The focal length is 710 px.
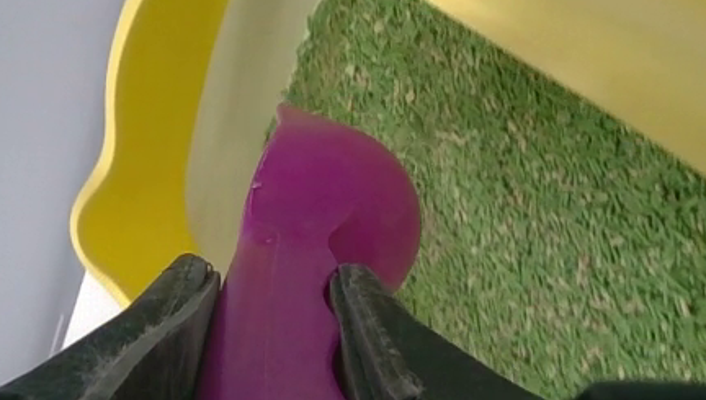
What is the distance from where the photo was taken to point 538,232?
0.30 m

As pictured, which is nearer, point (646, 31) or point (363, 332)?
point (363, 332)

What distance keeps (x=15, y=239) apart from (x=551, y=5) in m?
0.71

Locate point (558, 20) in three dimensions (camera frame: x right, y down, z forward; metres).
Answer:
(0.047, -0.042, 0.167)

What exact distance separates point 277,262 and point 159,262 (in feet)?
0.85

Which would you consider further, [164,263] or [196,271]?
[164,263]

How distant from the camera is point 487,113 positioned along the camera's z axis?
1.053 ft

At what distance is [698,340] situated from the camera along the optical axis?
0.840 feet

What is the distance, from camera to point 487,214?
321mm

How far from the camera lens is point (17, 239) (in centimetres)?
74.2

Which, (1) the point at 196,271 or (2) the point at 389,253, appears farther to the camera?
(2) the point at 389,253

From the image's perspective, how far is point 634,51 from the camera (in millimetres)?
163

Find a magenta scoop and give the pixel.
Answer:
(290, 338)

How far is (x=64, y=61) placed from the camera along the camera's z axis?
603 mm

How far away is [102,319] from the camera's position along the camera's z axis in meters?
0.77

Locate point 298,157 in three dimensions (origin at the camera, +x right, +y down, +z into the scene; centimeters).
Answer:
(-1.4, -1.0, 17.2)

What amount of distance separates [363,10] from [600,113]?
0.14m

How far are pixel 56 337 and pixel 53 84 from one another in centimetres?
44.0
